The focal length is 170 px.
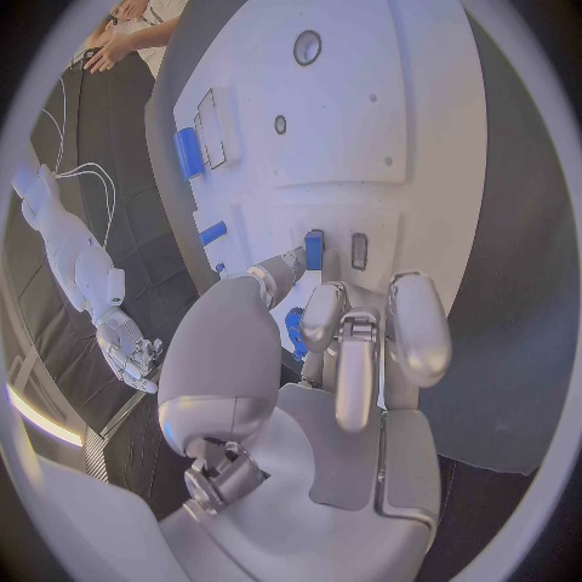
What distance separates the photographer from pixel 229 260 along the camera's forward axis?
10.11 inches

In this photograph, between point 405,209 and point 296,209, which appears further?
point 296,209

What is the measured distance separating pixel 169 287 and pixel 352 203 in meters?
1.296

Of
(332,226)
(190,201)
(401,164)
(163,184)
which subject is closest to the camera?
(401,164)

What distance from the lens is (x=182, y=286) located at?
1098mm

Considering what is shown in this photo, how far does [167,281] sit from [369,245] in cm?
128.5

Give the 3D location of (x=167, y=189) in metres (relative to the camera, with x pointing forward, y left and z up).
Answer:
(0.383, 0.388, 0.251)

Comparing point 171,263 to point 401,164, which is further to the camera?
point 171,263

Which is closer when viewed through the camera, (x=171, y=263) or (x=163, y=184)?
(x=163, y=184)

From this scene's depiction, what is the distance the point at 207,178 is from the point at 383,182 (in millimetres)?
244

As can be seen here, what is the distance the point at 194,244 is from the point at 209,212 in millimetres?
223

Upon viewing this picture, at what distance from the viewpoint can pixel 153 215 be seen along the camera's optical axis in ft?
2.462

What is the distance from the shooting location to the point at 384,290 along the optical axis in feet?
0.384

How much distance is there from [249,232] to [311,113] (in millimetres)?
142

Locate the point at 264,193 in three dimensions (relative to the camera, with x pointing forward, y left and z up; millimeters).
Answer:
(159, 30, 82)

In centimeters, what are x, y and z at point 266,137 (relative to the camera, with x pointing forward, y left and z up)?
(12.2, 2.5, 11.0)

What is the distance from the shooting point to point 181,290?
3.603ft

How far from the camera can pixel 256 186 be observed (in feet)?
0.529

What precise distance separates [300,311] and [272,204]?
110 mm

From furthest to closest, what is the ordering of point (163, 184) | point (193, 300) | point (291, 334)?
1. point (193, 300)
2. point (163, 184)
3. point (291, 334)

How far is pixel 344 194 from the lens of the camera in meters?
0.111

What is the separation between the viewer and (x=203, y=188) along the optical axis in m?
0.236

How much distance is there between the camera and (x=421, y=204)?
0.080 metres
